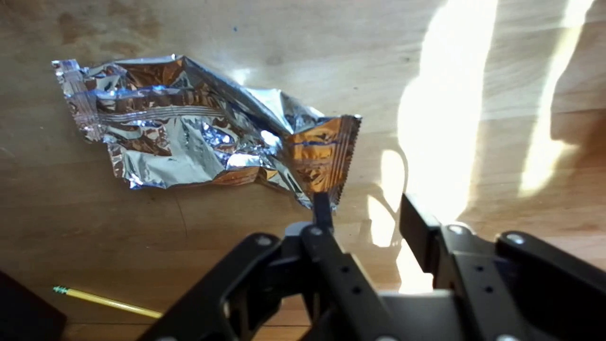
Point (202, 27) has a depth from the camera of 6.9 in.
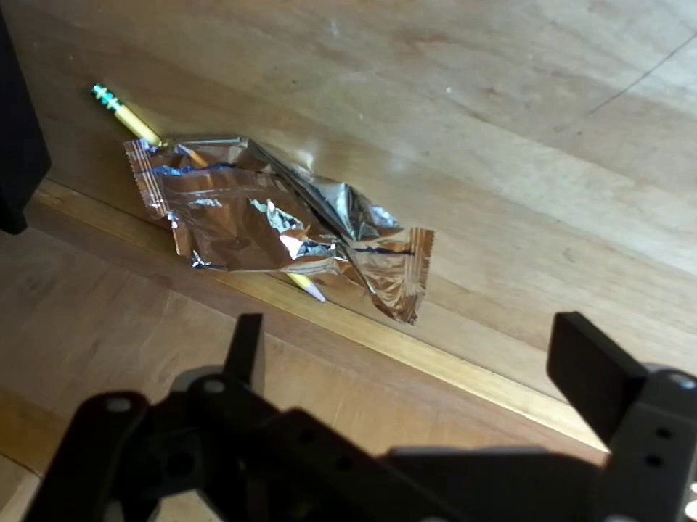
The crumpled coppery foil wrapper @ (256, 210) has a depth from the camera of 10.7 in.
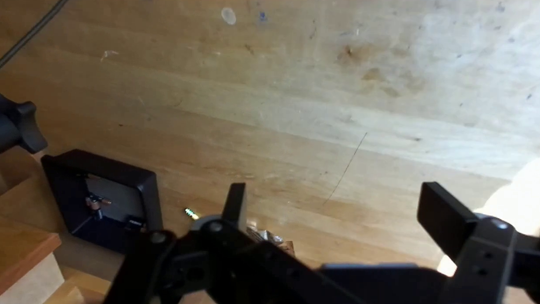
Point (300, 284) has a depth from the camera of 3.1 in.
